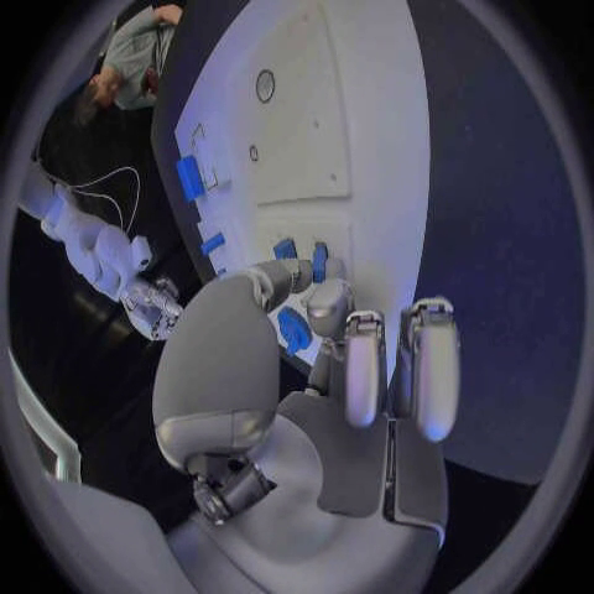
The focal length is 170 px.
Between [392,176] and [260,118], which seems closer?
[392,176]

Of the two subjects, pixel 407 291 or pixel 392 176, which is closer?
pixel 392 176

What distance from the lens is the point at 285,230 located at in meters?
0.162

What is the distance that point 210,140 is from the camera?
5.69 inches

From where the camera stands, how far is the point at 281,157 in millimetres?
118

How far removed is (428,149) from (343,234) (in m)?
0.078

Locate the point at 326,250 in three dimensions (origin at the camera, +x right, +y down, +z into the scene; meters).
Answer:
(0.023, -0.032, 0.139)

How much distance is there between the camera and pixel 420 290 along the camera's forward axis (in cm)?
10.7

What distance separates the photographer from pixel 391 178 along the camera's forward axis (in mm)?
85

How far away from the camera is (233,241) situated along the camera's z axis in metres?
0.242

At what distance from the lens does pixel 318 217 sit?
0.131 meters

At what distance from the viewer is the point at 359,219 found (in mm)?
112

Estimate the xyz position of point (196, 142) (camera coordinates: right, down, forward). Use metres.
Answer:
(-0.138, -0.166, 0.164)

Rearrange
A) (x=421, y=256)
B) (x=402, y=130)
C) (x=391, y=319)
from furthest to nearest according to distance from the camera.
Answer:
(x=391, y=319), (x=421, y=256), (x=402, y=130)

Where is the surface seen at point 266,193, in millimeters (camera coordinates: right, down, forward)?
(-30, -79, 147)

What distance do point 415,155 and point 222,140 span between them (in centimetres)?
19.3

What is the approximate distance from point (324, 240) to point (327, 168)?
1.90 inches

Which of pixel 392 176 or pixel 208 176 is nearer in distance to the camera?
pixel 392 176

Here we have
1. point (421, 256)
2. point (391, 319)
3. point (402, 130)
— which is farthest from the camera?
point (391, 319)

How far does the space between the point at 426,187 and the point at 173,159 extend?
0.466 m

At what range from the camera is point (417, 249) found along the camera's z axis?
95 millimetres

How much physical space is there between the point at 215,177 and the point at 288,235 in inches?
4.33
